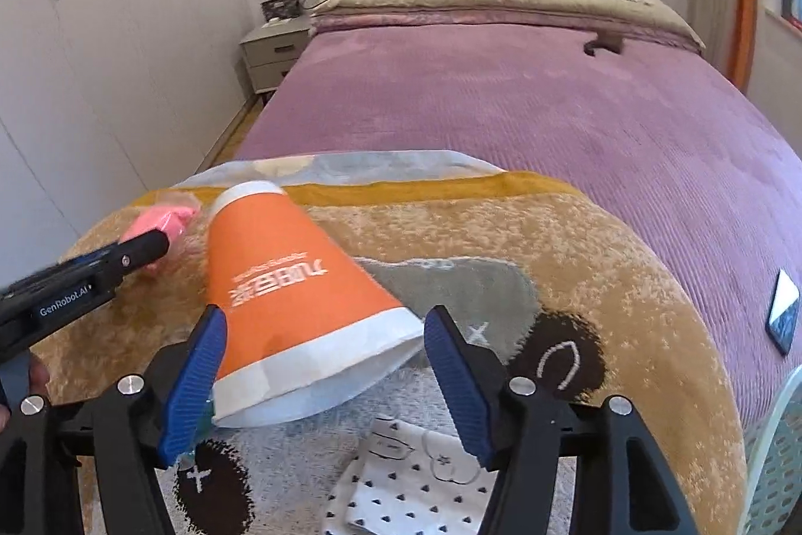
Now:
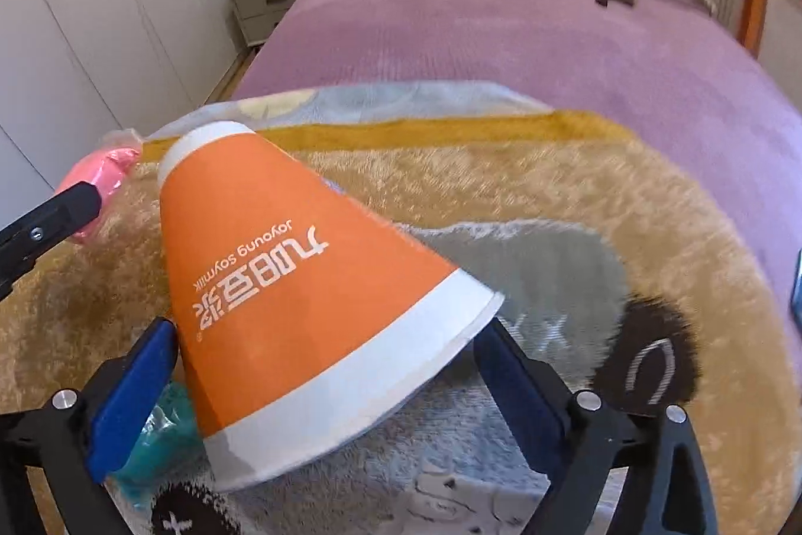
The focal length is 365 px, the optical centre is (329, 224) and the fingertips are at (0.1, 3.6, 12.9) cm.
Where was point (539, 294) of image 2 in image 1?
[468, 308]
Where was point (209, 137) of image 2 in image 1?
[245, 192]
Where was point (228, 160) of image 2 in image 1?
[258, 207]
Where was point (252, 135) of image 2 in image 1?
[276, 193]
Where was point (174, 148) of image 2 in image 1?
[219, 199]
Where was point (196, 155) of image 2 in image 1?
[235, 203]
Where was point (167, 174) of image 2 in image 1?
[214, 216]
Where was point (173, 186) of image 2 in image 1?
[217, 227]
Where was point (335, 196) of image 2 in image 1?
[326, 239]
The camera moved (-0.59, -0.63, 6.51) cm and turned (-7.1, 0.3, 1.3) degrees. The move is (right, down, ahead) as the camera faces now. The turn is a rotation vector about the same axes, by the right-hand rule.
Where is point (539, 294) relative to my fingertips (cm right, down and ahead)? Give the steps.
In image 1: (468, 308)
Lens distortion: too large to triangulate
Depth ≈ 11.8 cm
Right of the camera ≈ 7.8 cm
Down from the camera ≈ 2.6 cm
From the fingertips = (right, down, depth) - fingertips = (7.8, 2.6, 11.8) - (0.1, 3.6, 12.9) = (7.7, -1.0, -1.1) cm
Between the fingers? no
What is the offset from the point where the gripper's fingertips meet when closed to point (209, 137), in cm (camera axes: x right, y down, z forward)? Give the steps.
In image 1: (245, 192)
Lens distortion: too large to triangulate
Depth ≈ 12.8 cm
Right of the camera ≈ -4.5 cm
Down from the camera ≈ -3.2 cm
From the fingertips = (right, down, depth) - fingertips = (-4.5, -3.2, 12.8) - (0.1, 3.6, 12.9) = (-4.6, -6.8, -0.1) cm
Between the fingers? no
